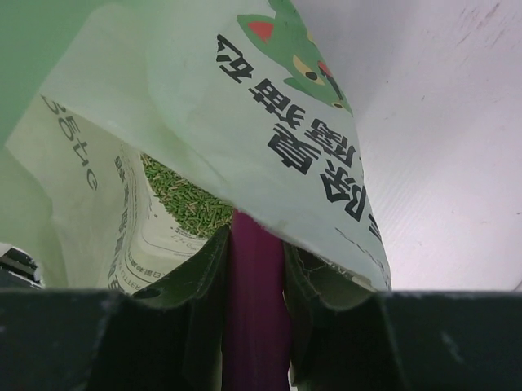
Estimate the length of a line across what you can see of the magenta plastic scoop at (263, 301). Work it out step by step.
True size ≈ 1.9 cm
Edges: (227, 300), (284, 303)
Size in the image = √((284 - 227)² + (303 - 300)²) = 57 px
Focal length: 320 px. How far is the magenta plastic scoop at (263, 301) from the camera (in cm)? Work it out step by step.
Distance from the camera = focal length · true size / size in the image = 320 · 1.9 / 57 = 10.7 cm
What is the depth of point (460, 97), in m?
0.271
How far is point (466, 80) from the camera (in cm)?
26.5
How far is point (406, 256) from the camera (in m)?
0.339
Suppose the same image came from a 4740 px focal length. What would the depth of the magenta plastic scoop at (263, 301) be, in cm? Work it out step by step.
Distance from the camera = focal length · true size / size in the image = 4740 · 1.9 / 57 = 158.0 cm
